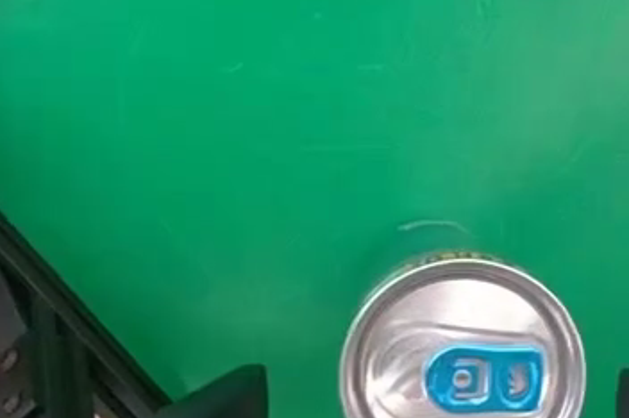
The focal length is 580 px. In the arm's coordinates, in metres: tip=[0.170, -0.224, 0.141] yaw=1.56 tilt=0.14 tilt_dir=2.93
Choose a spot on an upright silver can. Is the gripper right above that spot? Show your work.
Upright silver can: at (463, 376)
Spot straight below the gripper: (442, 383)
Offset right in the picture ~ 0.004 m
Offset up in the picture ~ 0.002 m
Picture right, in the arm's axes = (cos(yaw), sin(yaw)) = (cos(1.56), sin(1.56)) = (0.011, 1.000)
Picture up, in the arm's axes = (-sin(yaw), cos(yaw)) = (-1.000, 0.011)
Move = offset right * picture right + offset up * picture up = 0.004 * (0.011, 1.000) + 0.002 * (-1.000, 0.011) = (-0.002, 0.004) m
New position = tip + move = (0.170, -0.224) + (-0.002, 0.004) = (0.168, -0.220) m
Length of the move = sqrt((-0.002)**2 + 0.004**2) = 0.004 m
Lined up (within 0.02 m)? 0.004 < 0.02, so yes
